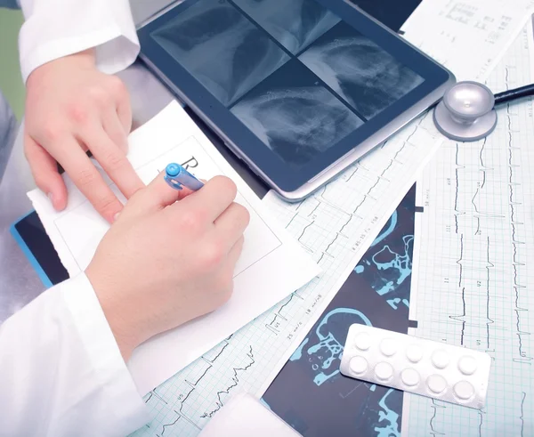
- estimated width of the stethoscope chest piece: 0.044 m
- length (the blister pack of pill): 0.093 m
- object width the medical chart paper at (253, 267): 0.145 m
